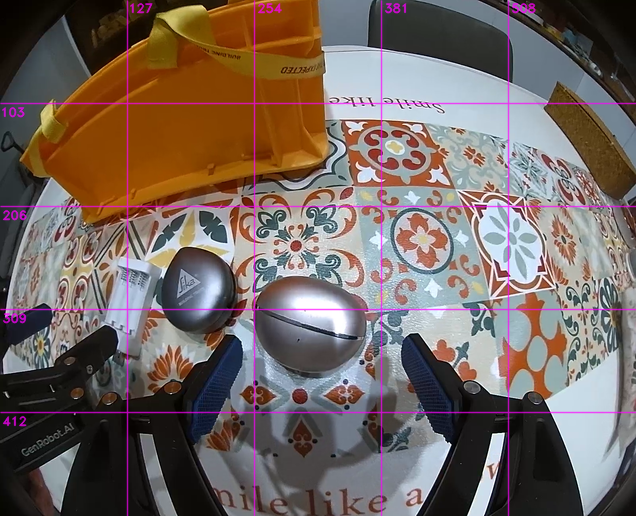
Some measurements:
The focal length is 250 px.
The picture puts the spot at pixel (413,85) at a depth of 10 inches.
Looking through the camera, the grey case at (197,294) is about 5 inches away.
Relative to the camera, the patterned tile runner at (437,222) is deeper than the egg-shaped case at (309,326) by 2 inches.
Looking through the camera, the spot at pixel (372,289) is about 6 inches away.
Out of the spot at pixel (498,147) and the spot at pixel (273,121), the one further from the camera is the spot at pixel (498,147).
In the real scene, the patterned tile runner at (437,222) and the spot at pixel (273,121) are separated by 6 inches, point to point.
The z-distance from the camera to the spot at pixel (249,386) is 5 inches.
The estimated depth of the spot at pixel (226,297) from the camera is 5 inches.
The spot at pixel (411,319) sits 6 inches from the camera.
